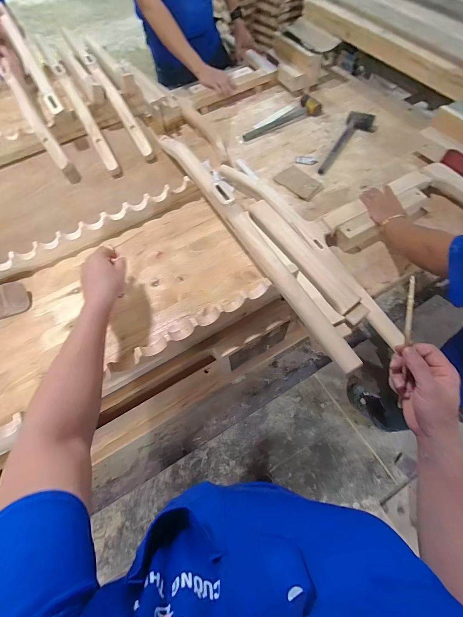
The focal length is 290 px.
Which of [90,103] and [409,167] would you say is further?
[409,167]

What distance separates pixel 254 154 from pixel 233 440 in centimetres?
116.3

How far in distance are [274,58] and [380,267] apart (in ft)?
3.233

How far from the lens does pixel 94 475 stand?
598mm

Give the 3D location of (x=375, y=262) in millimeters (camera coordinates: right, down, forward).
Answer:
(392, -124, 781)

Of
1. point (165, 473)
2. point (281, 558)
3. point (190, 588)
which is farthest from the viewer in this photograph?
point (165, 473)

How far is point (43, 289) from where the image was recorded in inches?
23.08

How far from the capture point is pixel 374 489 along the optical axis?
1.172m

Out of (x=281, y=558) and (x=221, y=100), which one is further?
(x=221, y=100)

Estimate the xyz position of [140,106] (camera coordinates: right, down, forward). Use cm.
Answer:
(-28.3, -62.4, 88.9)

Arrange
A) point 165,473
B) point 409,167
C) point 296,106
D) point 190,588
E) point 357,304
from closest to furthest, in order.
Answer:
point 190,588 < point 357,304 < point 409,167 < point 296,106 < point 165,473

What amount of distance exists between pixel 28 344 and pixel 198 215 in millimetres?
439

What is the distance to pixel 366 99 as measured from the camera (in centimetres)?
115.3

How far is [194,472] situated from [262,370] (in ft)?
2.676

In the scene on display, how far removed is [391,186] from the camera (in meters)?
0.825

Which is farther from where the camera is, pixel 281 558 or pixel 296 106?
pixel 296 106

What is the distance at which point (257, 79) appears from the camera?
1126 mm

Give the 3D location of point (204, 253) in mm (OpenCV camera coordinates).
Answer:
(-58, -118, 612)

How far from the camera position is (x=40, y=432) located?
29.8 centimetres

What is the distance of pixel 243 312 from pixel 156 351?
169mm

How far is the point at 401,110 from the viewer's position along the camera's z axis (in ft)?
3.636

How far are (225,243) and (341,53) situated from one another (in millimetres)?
1169

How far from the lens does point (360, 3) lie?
44.20 inches
